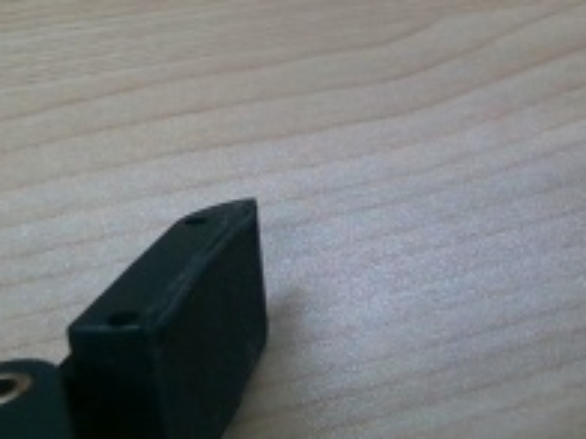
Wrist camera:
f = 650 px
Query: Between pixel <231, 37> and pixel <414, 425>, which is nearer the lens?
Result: pixel <414, 425>
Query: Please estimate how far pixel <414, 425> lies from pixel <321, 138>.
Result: 0.068 m
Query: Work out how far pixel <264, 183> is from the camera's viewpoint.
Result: 0.148 m
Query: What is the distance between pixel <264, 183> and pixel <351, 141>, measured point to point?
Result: 0.022 m
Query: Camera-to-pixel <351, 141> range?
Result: 0.152 m
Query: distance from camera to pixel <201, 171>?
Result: 0.150 m
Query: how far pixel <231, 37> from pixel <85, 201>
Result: 0.055 m
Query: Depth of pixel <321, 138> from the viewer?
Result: 0.153 m
